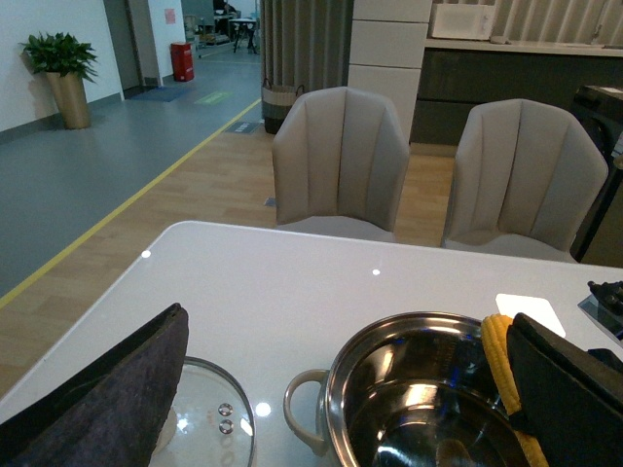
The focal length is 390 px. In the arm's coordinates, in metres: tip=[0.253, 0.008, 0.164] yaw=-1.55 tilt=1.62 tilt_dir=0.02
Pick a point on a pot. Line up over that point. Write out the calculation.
Pot: pixel (410, 398)
Where the gripper would land: below the image
Gap right in the image ≈ 0.107 m
Gap up in the image ≈ 0.211 m
Image right, in the arm's axes = (cos(yaw), sin(yaw)) = (cos(-1.55), sin(-1.55)) = (0.021, -1.000)
Image up, in the arm's axes = (-sin(yaw), cos(yaw)) = (1.000, 0.021)
Move = gap right × image right + gap up × image up = 0.107 × (0.021, -1.000) + 0.211 × (1.000, 0.021) = (0.213, -0.103) m
New position = tip + move = (0.253, 0.008) + (0.213, -0.103) = (0.466, -0.095) m
Distance to move = √(0.213² + (-0.103)²) = 0.237 m
Lined up before moving (within 0.02 m)? 0.237 ≥ 0.02, so no
